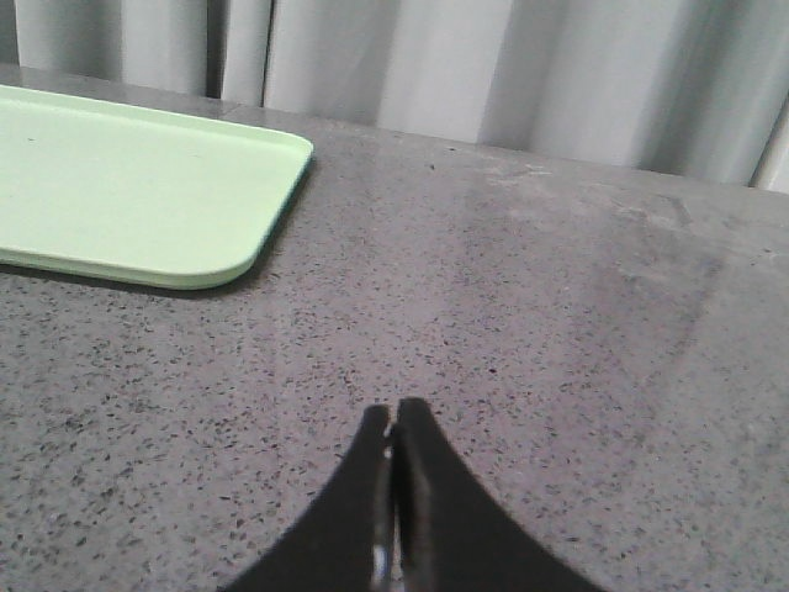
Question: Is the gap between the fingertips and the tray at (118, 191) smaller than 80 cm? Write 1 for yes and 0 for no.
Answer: 1

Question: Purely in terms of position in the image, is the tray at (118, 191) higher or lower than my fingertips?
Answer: higher

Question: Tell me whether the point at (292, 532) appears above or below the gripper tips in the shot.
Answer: below

